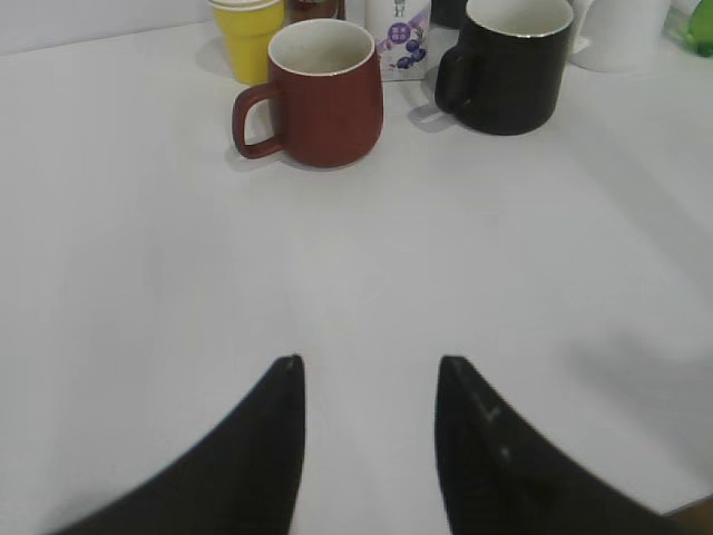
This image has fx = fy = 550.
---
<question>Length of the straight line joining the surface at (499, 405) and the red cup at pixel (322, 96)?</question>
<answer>Approx. 32.5 cm.</answer>
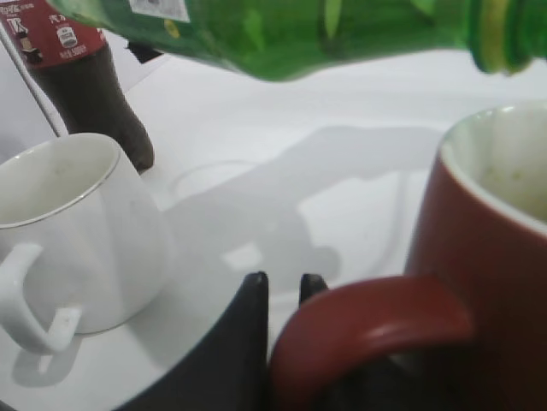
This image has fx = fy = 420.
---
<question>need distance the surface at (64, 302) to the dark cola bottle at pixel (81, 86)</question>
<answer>Approx. 16.3 cm.</answer>
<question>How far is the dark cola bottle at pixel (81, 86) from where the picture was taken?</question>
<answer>Approx. 31.0 cm.</answer>
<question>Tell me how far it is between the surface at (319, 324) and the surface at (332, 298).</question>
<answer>Approx. 0.6 cm.</answer>
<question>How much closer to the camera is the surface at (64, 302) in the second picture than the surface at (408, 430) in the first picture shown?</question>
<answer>6.3 cm.</answer>
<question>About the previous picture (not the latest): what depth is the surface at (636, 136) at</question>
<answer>Approx. 44.4 cm.</answer>
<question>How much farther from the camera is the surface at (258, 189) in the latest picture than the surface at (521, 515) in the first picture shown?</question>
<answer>26.1 cm.</answer>
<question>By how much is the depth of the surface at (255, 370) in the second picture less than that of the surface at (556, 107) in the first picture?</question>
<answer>40.0 cm.</answer>
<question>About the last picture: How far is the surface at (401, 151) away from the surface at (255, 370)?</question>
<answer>Approx. 28.5 cm.</answer>
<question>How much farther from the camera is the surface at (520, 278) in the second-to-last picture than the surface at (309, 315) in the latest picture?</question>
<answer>27.8 cm.</answer>
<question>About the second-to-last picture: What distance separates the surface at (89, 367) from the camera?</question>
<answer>Approx. 31.8 cm.</answer>
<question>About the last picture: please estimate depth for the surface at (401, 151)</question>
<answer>Approx. 33.1 cm.</answer>
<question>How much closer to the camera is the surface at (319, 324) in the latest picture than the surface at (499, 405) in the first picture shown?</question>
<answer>2.3 cm.</answer>
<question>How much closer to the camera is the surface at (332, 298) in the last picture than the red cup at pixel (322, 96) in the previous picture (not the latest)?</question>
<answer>31.1 cm.</answer>
